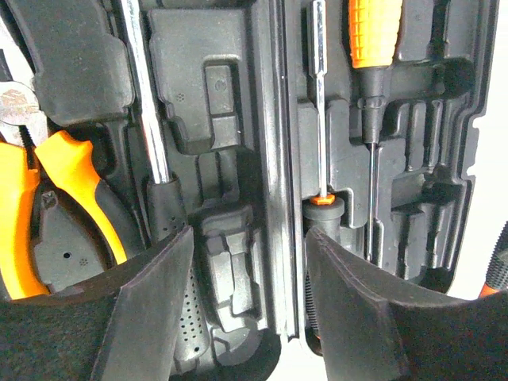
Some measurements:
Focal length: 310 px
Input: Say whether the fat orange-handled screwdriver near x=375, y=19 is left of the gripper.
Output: No
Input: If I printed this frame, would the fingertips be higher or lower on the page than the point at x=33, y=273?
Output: Higher
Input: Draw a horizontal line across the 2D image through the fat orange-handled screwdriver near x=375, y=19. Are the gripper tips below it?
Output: Yes
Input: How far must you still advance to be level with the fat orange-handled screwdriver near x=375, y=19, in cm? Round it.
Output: 9 centimetres
